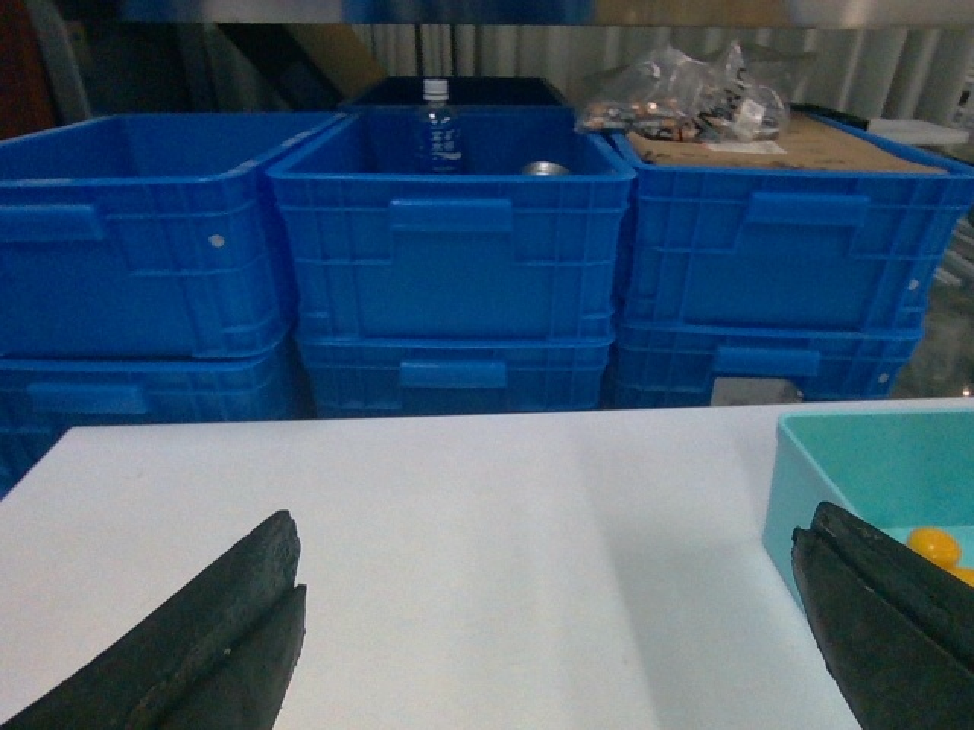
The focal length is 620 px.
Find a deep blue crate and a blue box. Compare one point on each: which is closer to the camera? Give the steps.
Deep blue crate: at (492, 251), depth ≈ 55.2 cm
Blue box: at (373, 376), depth ≈ 61.7 cm
Compare the depths: 55.2 < 61.7
Answer: deep blue crate
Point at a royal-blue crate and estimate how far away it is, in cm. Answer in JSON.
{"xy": [143, 242], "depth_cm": 49.7}
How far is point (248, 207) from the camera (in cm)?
51.1
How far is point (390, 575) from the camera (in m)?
0.417
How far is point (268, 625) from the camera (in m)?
0.088
